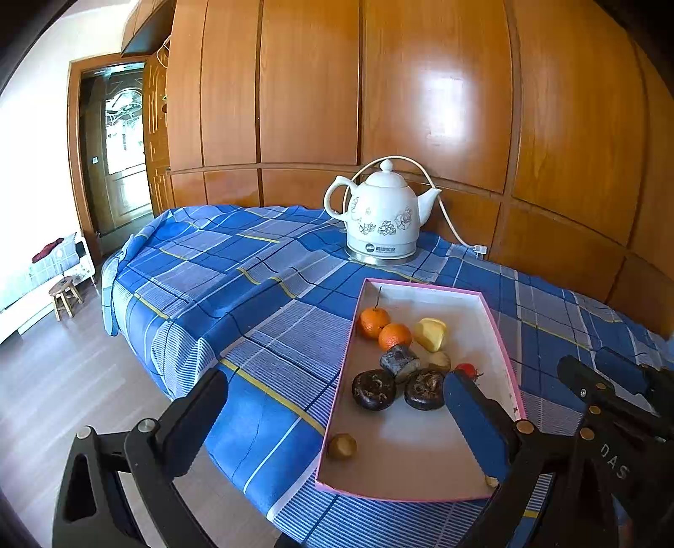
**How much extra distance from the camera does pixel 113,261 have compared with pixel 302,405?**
28.1 cm

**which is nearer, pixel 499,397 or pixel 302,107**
pixel 499,397

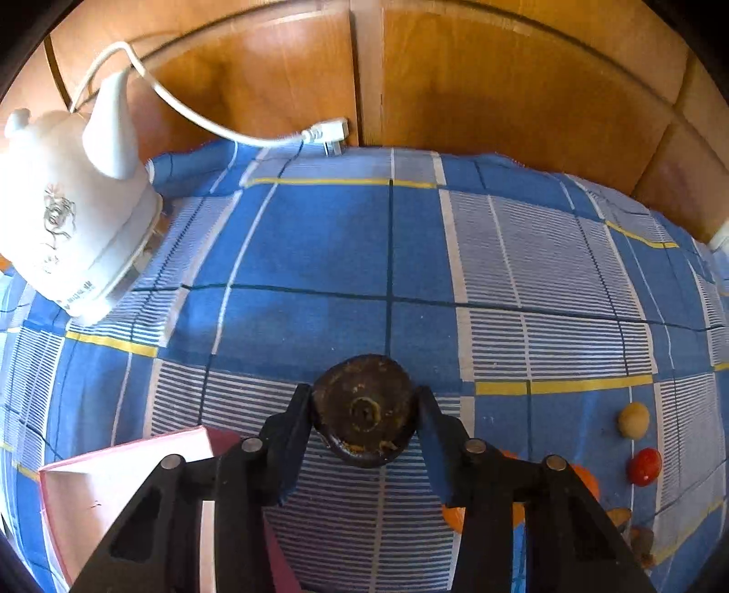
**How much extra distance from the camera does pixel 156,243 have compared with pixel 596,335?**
4.7 cm

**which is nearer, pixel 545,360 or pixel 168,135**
pixel 545,360

